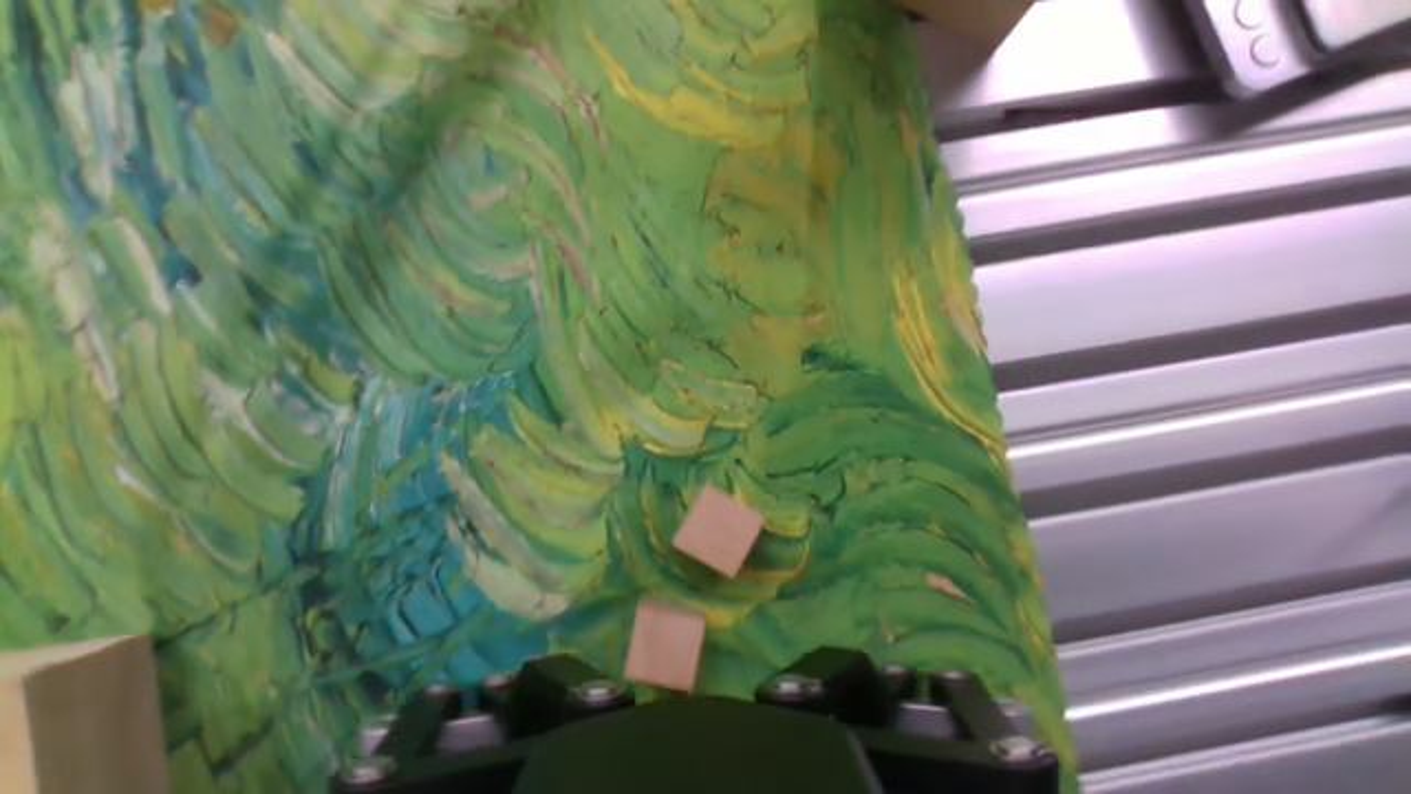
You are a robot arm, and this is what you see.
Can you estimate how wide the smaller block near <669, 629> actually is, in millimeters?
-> 20 mm
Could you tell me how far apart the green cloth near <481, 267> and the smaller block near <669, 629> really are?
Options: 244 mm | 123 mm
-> 123 mm
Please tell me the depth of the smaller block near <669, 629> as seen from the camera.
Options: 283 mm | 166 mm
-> 283 mm
